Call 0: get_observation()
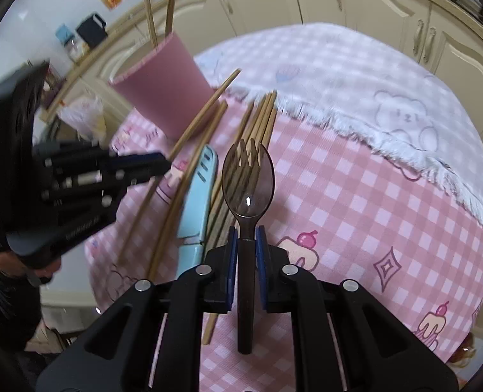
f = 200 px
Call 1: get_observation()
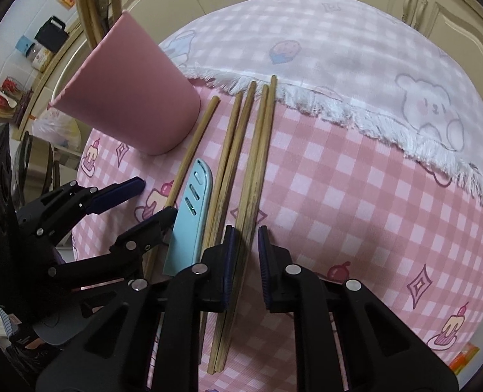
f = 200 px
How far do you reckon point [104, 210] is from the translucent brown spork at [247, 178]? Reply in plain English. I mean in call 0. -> Around 3.8 inches.
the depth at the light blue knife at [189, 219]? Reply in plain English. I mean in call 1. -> Roughly 5.6 inches from the viewpoint.
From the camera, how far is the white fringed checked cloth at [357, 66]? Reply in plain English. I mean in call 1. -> That's 4.6 inches.
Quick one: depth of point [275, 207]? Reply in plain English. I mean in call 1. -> Somewhere near 5.1 inches.
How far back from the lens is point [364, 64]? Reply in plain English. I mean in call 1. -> Somewhere near 4.6 inches.
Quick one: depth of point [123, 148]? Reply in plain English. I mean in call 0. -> I'd estimate 10.4 inches.
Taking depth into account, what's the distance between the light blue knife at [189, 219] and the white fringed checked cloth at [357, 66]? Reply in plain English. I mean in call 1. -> The distance is about 7.4 inches.
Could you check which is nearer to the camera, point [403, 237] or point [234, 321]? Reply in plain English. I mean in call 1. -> Point [403, 237].
